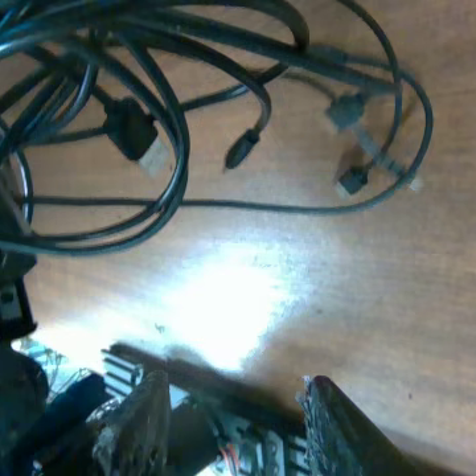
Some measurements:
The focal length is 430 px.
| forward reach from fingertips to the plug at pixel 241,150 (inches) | 11.1 |
